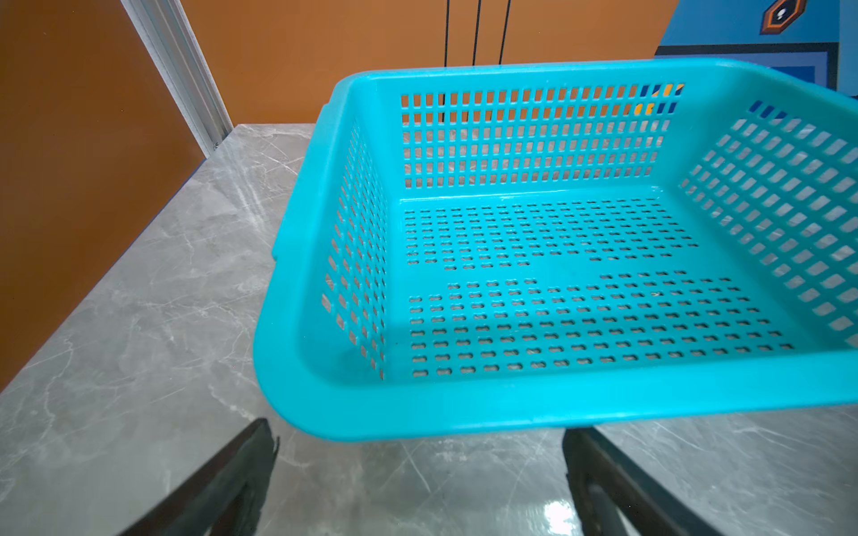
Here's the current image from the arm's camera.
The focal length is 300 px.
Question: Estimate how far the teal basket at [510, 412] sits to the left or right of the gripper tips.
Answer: right by 0.9 in

